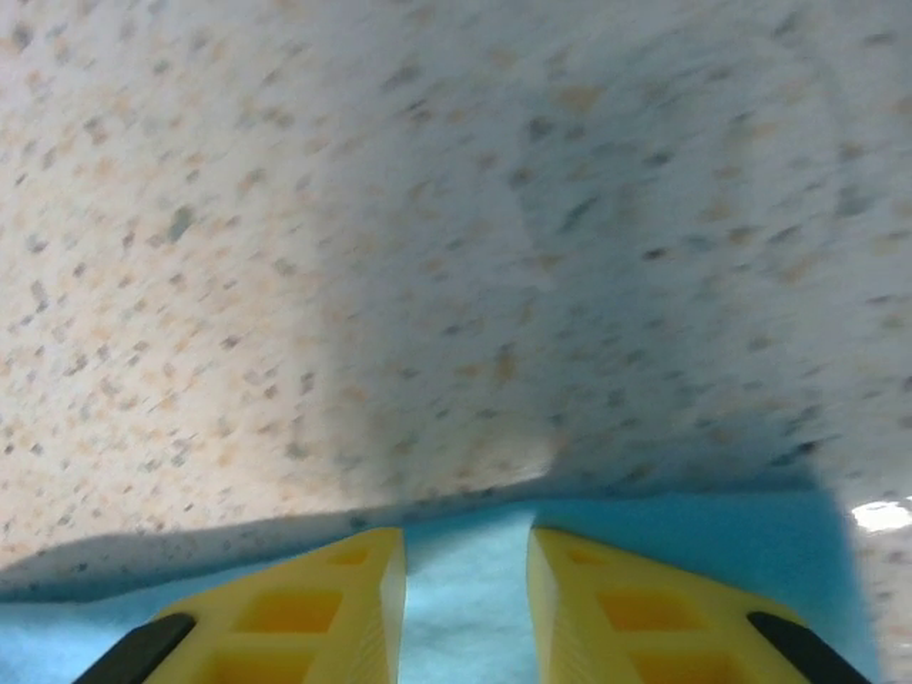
- What's the hand-relative offset to the blue cloth @ (777, 547)? A rough figure will do. Reply in plain English.
- Shift 2 inches to the right, 0 inches up and 0 inches back.
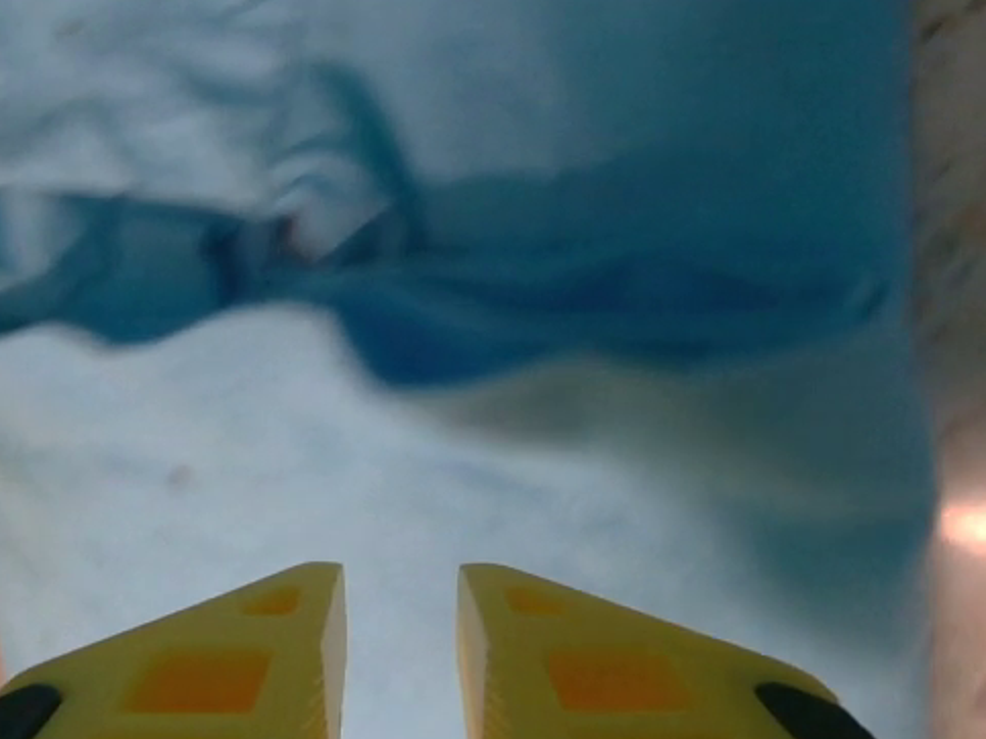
- What's the hand-relative offset to the blue cloth @ (511, 86)? A rough figure will do. Reply in plain English.
- Shift 1 inch to the right, 2 inches up and 2 inches forward.
